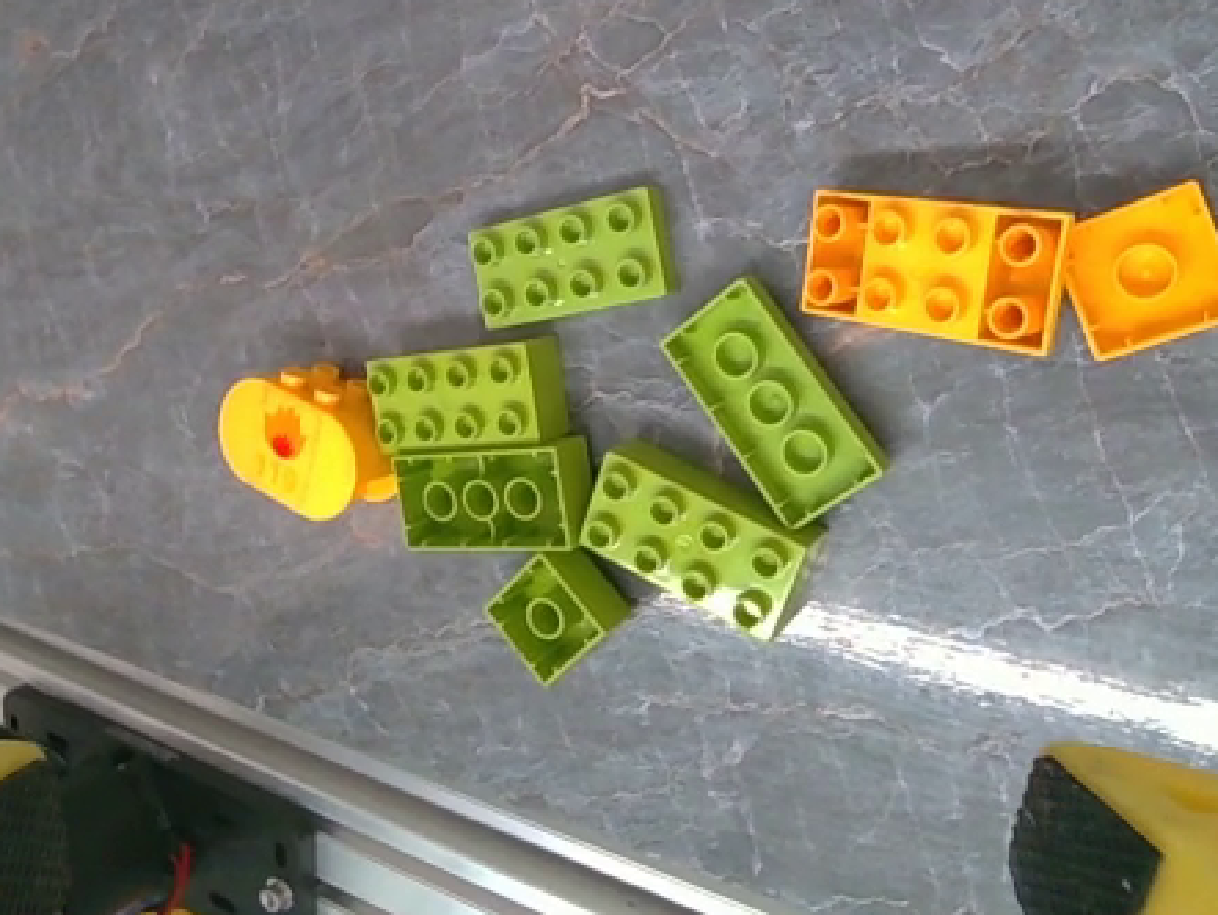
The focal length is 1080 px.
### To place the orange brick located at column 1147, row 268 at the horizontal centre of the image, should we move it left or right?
left

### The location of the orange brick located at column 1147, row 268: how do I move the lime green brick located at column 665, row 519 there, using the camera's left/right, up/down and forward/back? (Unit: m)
right: 0.101, up: 0.064 and back: 0.065

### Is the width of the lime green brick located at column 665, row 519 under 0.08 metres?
yes

